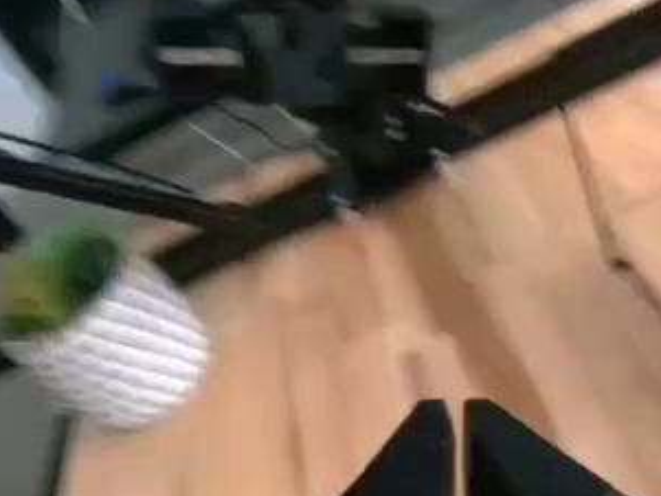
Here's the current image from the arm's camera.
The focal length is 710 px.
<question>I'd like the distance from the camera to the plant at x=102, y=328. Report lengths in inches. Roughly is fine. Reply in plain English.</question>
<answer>Along the camera's viewing axis, the plant at x=102, y=328 is 22 in out.</answer>
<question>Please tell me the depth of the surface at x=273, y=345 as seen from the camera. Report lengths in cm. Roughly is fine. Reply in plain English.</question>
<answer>The surface at x=273, y=345 is at a depth of 62 cm.</answer>
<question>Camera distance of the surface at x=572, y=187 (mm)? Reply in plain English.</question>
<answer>Looking through the camera, the surface at x=572, y=187 is about 593 mm away.</answer>
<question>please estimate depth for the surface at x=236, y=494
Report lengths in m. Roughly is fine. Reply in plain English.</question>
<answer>The camera is separated from the surface at x=236, y=494 by 0.52 m.</answer>
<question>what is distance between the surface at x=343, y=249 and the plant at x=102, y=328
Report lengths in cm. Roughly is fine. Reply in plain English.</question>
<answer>A string stretched from the surface at x=343, y=249 to the plant at x=102, y=328 would measure 23 cm.</answer>
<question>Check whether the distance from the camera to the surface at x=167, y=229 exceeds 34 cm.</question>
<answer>yep</answer>
